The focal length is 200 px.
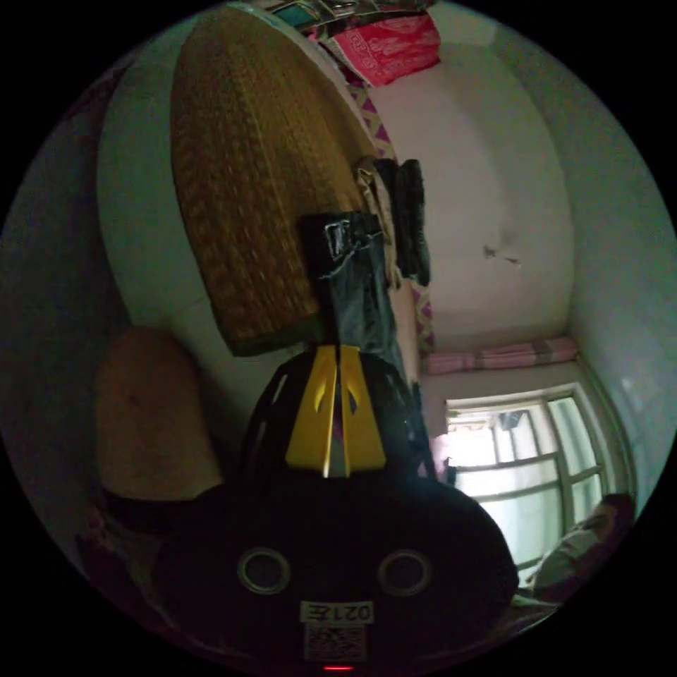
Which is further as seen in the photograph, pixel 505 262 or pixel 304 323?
pixel 505 262

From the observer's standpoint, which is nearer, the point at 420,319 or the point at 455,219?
the point at 455,219

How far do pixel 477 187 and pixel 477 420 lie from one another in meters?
2.594

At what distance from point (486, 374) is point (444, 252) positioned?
5.199 feet

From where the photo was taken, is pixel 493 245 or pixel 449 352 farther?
pixel 449 352

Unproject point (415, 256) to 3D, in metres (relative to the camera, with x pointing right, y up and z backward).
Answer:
(0.221, 0.268, -0.555)

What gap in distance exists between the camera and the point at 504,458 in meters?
1.497

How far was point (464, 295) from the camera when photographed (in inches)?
83.73

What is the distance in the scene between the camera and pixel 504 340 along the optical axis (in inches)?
87.10

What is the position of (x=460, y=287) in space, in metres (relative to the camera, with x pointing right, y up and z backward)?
(1.405, 0.675, -2.097)

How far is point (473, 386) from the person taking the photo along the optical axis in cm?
210.7

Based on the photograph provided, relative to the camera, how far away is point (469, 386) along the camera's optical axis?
2127 millimetres

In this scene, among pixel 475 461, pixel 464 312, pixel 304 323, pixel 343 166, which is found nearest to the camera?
pixel 304 323

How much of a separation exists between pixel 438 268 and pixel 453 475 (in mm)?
2182

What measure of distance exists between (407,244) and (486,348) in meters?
2.607

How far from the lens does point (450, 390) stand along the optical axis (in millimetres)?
2197

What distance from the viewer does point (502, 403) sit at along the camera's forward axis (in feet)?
6.138

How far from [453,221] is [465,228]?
0.499ft

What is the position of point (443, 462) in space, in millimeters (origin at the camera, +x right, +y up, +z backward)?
(794, -943, -1296)

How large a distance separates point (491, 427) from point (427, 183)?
9.187ft

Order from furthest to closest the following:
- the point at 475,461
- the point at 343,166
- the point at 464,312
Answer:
the point at 464,312
the point at 475,461
the point at 343,166

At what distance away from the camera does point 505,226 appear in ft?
4.803

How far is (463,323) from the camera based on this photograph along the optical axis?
2325mm
